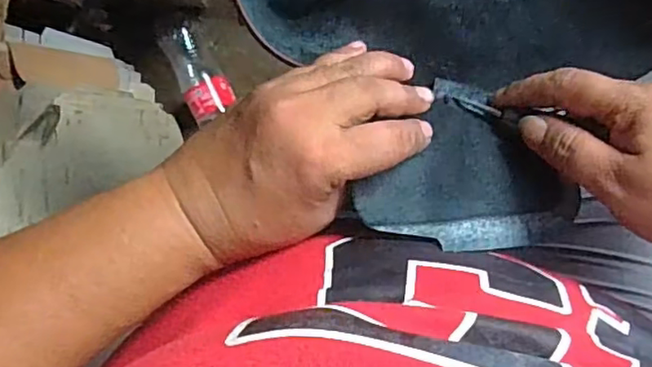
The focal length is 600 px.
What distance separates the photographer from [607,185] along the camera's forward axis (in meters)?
0.263

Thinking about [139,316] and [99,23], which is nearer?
[139,316]

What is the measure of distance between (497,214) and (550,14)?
0.118m

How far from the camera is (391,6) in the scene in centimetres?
33.6

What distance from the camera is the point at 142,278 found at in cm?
27.3

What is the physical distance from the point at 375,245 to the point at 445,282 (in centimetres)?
4.1

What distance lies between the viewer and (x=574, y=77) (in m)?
0.280

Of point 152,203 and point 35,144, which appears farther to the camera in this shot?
point 35,144

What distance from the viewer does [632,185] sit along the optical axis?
0.257 m

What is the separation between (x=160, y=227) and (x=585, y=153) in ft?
0.641

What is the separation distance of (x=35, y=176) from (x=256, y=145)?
352 millimetres

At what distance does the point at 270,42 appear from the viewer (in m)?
0.339

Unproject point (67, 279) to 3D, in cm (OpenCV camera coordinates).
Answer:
(-10.5, 3.9, 26.3)

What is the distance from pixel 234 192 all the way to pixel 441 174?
0.104 meters

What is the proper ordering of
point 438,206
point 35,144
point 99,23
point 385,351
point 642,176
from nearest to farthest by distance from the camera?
point 385,351 < point 642,176 < point 438,206 < point 35,144 < point 99,23

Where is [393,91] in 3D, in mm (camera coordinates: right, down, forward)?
(34, -45, 294)

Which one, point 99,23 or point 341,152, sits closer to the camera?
point 341,152

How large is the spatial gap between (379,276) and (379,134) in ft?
0.206

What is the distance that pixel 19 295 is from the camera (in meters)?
0.257

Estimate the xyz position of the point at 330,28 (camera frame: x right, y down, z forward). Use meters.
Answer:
(0.004, -0.091, 0.352)

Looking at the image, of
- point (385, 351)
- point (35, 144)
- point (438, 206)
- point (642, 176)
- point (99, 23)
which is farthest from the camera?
point (99, 23)

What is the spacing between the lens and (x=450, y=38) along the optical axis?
32.8cm

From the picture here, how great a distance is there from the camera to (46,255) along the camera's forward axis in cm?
26.6
